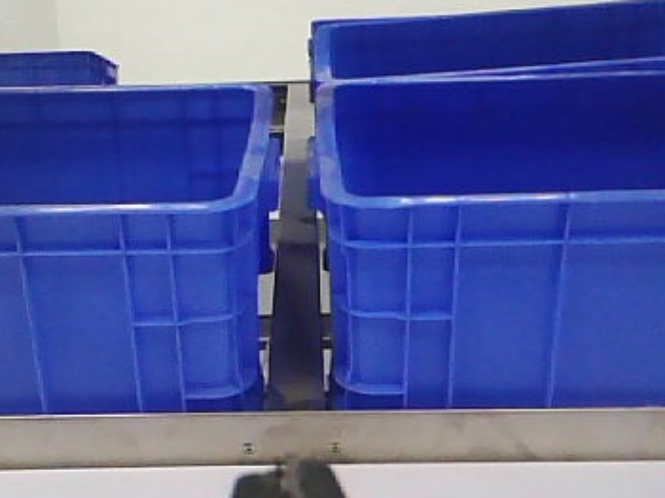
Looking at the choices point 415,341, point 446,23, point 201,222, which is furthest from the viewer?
point 446,23

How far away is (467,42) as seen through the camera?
1118mm

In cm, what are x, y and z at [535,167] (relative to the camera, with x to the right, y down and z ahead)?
(18.1, -7.3, 85.6)

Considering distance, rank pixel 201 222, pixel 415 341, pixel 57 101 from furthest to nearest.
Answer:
pixel 57 101 > pixel 415 341 > pixel 201 222

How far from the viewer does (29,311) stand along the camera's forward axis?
0.573 metres

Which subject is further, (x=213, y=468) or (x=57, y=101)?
(x=57, y=101)

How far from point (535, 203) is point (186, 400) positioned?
251 millimetres

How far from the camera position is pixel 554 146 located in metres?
0.850

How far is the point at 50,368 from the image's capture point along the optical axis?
0.593 meters

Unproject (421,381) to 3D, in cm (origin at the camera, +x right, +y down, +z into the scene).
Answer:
(5.7, 8.5, 60.1)

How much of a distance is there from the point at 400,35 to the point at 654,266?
0.612 m

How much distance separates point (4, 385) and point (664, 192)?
1.394 ft

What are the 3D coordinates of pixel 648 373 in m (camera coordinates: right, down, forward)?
(0.198, 0.079, 0.602)

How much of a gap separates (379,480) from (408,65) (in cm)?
65.0

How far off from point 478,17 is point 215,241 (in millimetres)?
657

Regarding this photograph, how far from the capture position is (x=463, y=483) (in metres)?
0.579

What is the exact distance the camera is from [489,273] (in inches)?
22.50

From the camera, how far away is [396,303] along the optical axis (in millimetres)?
580

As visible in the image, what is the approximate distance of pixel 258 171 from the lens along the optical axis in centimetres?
60.3

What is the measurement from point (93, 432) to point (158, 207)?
0.529ft

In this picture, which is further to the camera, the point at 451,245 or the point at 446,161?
the point at 446,161

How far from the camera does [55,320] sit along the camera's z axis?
579 millimetres

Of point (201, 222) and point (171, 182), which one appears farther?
point (171, 182)
